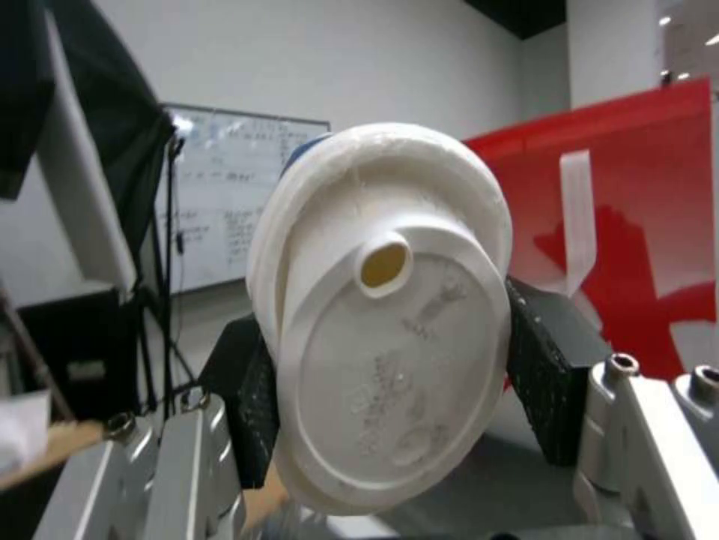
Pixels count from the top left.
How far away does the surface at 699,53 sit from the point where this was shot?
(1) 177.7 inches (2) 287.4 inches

1

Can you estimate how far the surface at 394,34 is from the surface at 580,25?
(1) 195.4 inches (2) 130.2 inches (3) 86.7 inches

2

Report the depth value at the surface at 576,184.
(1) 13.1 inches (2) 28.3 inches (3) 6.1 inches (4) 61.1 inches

1

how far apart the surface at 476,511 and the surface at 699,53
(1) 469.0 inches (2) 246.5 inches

2

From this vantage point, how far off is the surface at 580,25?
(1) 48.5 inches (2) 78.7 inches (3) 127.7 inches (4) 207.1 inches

4

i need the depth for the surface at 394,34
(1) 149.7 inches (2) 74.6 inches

1

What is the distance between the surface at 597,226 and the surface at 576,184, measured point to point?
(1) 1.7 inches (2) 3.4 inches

1

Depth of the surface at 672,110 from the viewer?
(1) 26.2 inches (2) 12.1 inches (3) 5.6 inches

2

